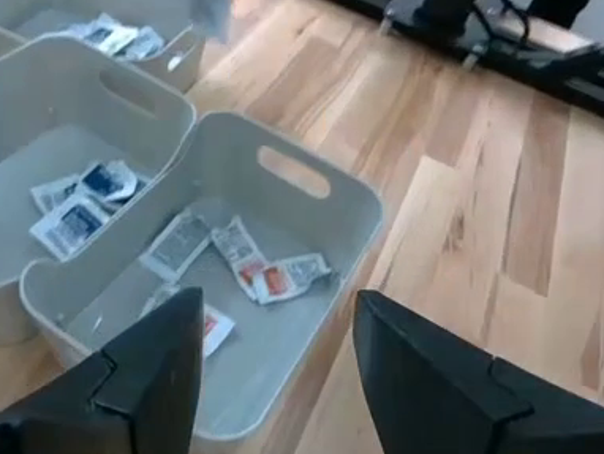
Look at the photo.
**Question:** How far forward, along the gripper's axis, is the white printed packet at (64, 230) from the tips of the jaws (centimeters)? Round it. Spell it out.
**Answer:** twenty-three centimetres

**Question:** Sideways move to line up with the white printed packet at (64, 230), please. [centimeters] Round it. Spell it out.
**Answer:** thirteen centimetres to the left

